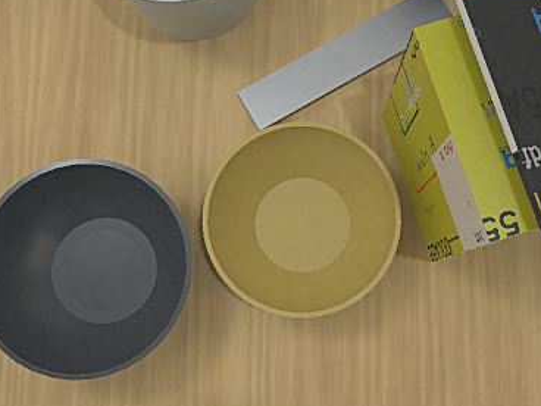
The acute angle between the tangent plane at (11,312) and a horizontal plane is 60°.
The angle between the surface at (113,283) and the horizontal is 0°.
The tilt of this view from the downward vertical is 11°.
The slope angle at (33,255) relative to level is 45°.
